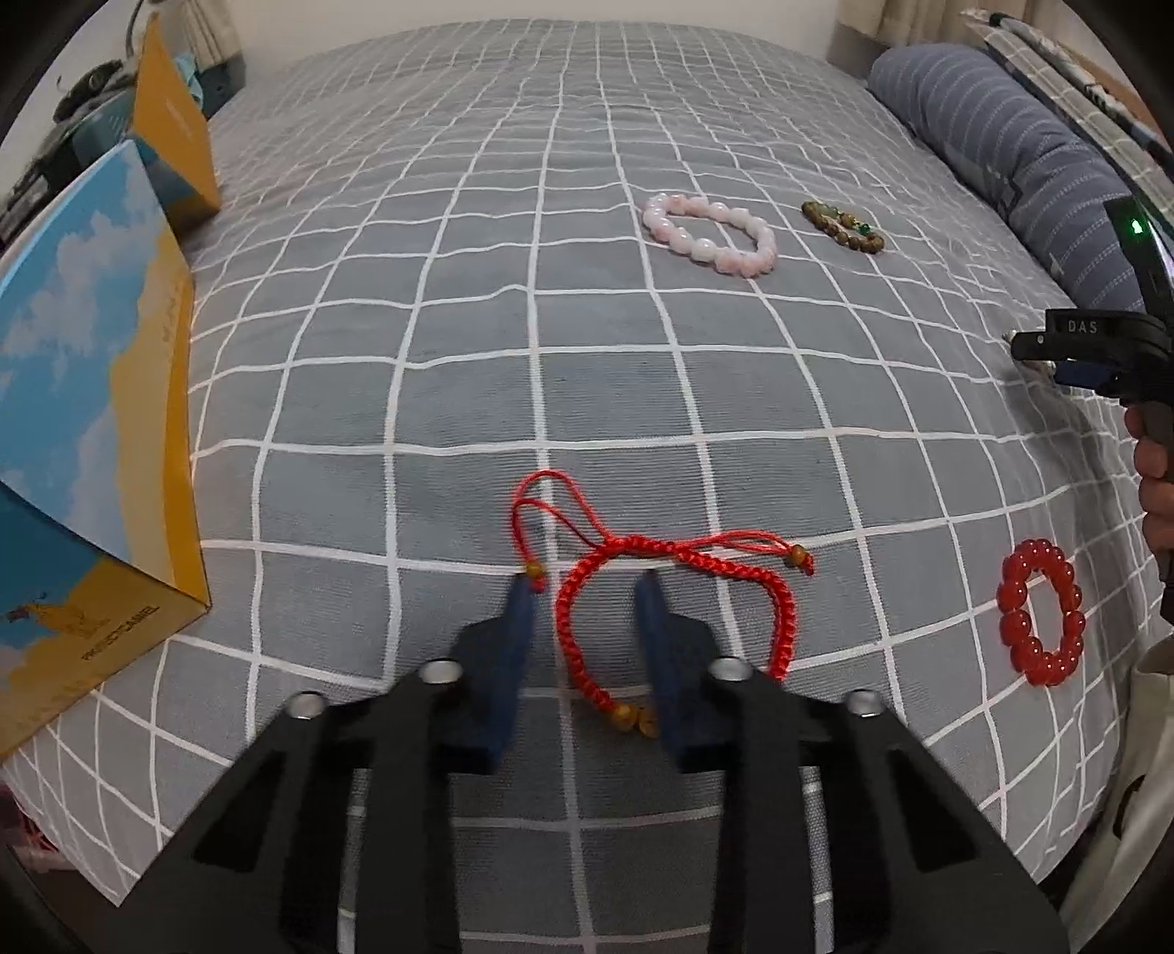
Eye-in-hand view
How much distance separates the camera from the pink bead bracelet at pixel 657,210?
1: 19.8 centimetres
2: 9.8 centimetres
1
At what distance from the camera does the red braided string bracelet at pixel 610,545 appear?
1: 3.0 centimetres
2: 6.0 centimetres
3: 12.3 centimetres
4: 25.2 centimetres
3
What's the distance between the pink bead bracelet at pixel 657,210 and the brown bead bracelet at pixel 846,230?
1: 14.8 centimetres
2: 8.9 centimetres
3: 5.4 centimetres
1
